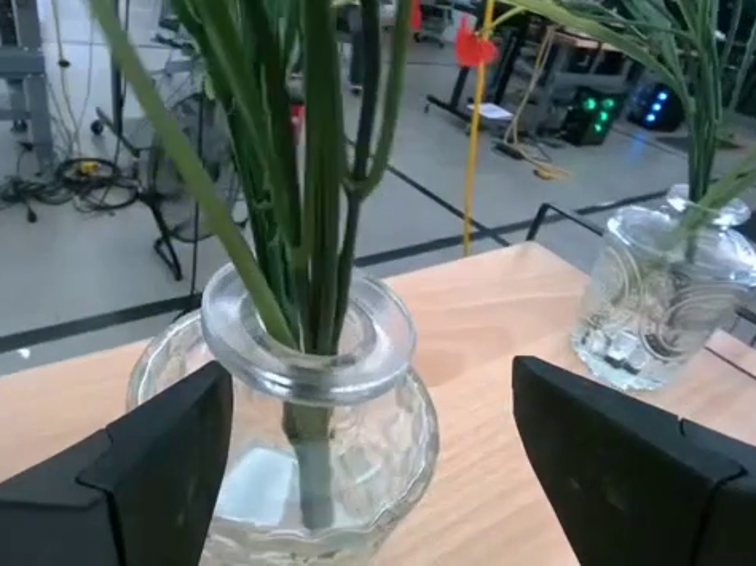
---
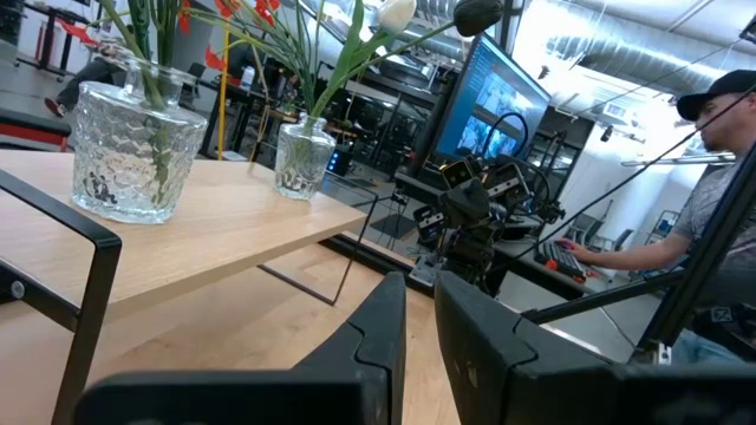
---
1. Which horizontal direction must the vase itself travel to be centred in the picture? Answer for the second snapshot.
Right.
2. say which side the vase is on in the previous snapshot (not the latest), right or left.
Right.
